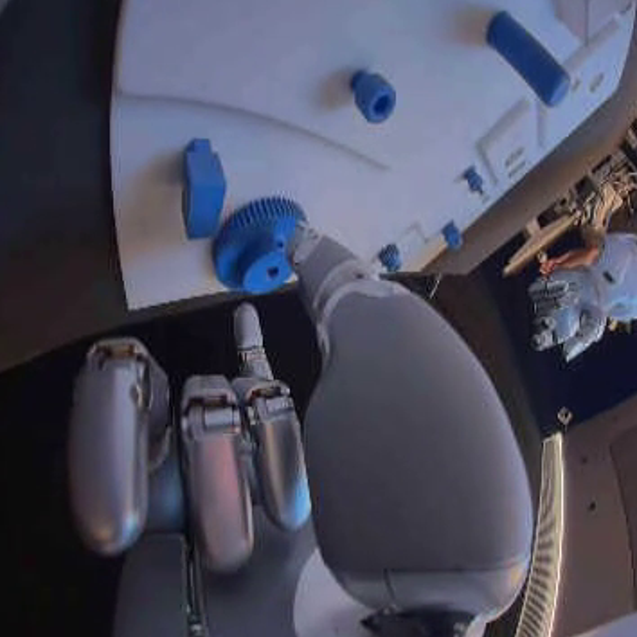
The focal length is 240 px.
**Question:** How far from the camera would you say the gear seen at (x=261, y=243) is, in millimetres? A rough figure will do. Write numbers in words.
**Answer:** one hundred twenty-four millimetres

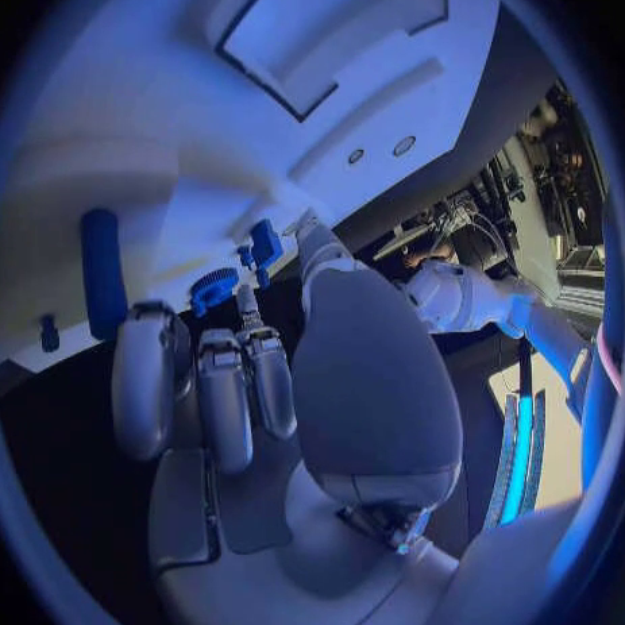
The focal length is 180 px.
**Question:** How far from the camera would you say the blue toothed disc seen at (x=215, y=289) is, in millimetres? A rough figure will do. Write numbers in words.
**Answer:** one hundred ninety-eight millimetres

